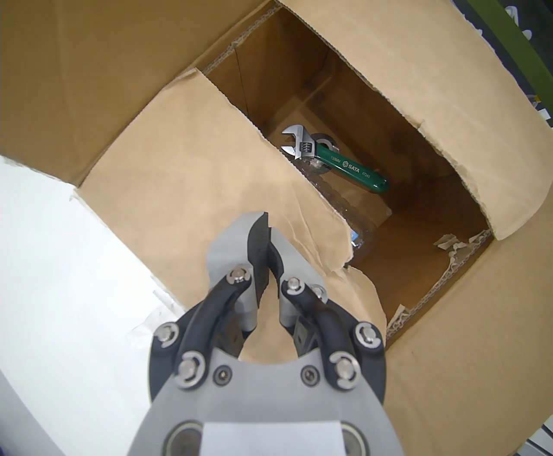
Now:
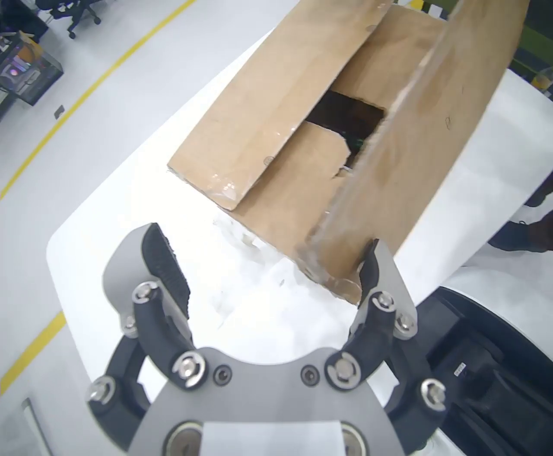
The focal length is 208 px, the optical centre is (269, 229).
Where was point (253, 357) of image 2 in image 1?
hidden
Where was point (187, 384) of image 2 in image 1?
on the gripper
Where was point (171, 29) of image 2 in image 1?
out of view
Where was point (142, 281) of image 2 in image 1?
moved
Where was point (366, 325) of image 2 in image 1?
on the gripper
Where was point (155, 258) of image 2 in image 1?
on the gripper
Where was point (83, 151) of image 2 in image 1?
out of view
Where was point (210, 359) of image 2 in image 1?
on the gripper
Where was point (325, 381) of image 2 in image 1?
on the gripper
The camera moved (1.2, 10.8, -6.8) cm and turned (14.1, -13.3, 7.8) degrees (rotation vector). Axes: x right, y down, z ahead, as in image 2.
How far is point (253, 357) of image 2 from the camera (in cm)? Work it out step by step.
In image 1: hidden, so can't triangulate
Depth ~ 32.5 cm
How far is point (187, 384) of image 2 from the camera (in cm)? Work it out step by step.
In image 1: it moves with the camera, so can't triangulate
Depth ~ 5.5 cm
